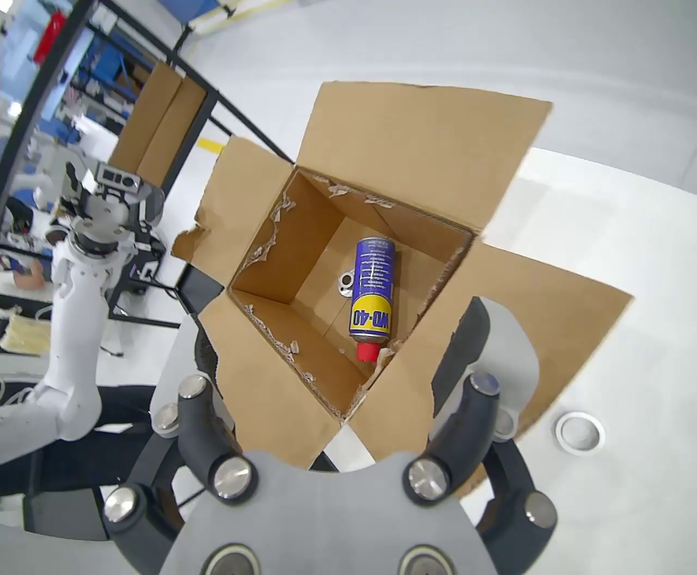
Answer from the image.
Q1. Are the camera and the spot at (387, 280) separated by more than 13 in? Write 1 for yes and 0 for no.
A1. 1

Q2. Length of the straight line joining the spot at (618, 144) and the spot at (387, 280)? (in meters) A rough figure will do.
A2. 0.95 m

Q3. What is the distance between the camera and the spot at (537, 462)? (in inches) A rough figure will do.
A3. 12 in

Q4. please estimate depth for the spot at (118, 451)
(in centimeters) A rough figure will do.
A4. 78 cm

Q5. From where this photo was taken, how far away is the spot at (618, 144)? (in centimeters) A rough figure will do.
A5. 75 cm

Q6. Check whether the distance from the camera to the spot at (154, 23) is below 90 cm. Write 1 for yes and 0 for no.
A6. 0

